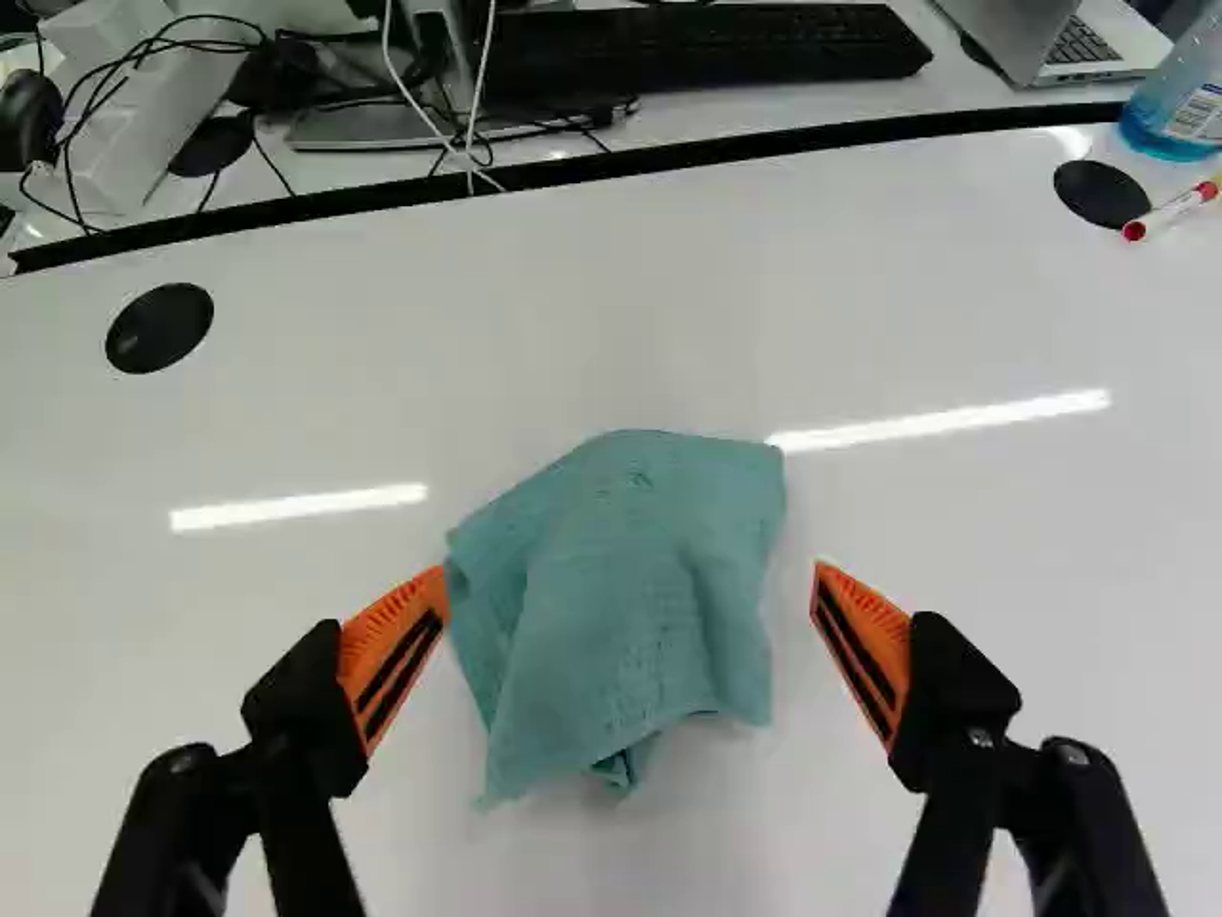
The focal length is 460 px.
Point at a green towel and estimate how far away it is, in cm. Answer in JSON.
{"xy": [623, 591], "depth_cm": 23.5}
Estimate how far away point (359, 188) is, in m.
0.415
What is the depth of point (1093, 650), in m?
0.265
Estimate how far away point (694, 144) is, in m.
0.421
